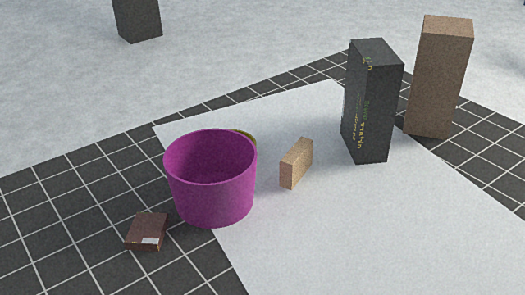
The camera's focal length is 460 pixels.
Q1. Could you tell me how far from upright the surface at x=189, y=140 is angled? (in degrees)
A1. 4 degrees

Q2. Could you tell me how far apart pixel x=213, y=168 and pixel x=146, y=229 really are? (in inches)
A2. 5 in

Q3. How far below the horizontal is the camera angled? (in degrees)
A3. 36 degrees

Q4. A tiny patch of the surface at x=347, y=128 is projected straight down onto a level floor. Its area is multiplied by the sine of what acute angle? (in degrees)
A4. 0 degrees

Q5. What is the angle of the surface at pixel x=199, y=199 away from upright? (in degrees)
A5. 5 degrees

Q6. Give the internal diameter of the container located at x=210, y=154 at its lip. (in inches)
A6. 4 in

